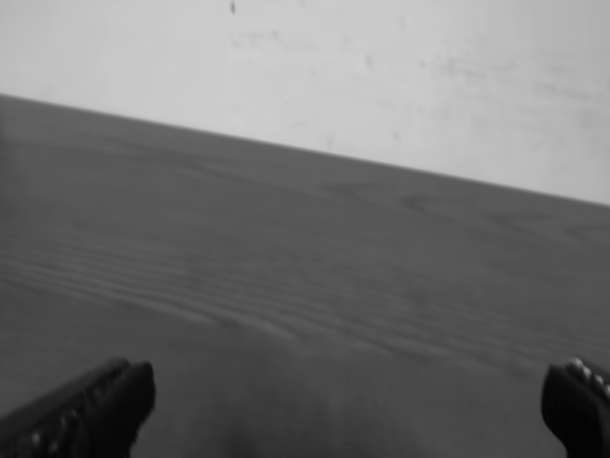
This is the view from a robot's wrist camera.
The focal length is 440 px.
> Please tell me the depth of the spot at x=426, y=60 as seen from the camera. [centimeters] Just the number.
52.9
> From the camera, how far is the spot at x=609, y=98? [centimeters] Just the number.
51.1
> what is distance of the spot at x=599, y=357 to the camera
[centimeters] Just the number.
33.0
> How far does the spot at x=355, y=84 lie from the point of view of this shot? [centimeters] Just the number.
56.0
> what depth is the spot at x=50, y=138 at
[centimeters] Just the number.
55.7
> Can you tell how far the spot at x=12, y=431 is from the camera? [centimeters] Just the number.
6.8
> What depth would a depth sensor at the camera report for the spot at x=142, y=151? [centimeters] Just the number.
55.3
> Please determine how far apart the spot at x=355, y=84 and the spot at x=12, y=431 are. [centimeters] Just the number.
54.9
